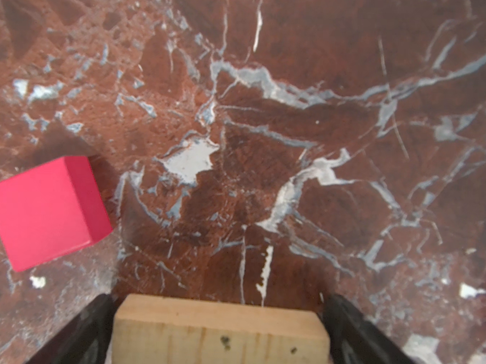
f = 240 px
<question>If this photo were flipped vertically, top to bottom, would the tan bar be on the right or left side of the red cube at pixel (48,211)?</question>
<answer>right</answer>
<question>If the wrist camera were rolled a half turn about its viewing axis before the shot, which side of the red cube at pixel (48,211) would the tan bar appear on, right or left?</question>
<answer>left</answer>
